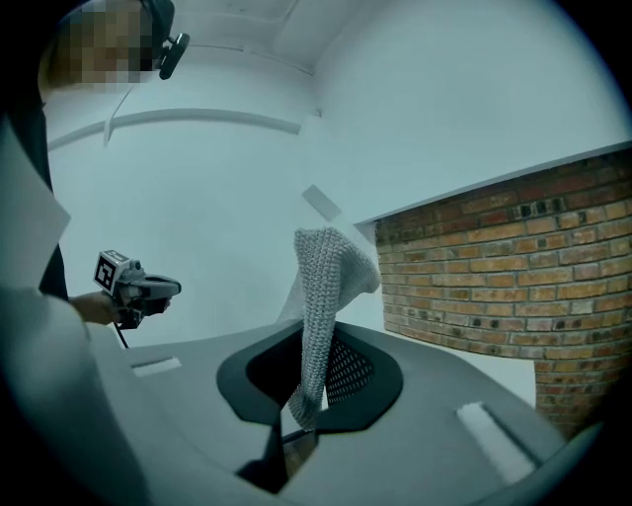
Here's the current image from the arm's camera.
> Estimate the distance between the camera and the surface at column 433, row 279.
22 inches.
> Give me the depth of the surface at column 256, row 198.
28 inches.
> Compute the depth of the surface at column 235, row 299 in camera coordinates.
25 inches.
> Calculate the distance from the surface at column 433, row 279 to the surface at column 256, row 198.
37 inches.
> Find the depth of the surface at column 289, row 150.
33 inches.
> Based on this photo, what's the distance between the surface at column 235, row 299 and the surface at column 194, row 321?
9 inches.
